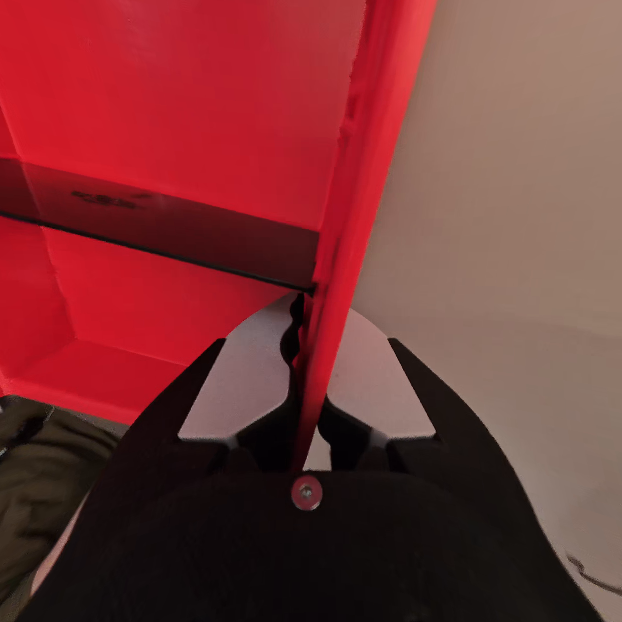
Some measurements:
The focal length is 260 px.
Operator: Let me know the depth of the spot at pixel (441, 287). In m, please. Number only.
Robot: 0.14
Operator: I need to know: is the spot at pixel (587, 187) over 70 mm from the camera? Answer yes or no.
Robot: yes
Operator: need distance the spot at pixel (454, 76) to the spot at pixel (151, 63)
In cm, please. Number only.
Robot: 13
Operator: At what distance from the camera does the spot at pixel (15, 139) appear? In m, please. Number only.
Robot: 0.14
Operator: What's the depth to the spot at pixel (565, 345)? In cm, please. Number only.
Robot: 14
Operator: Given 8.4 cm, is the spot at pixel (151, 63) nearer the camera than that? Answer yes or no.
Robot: no
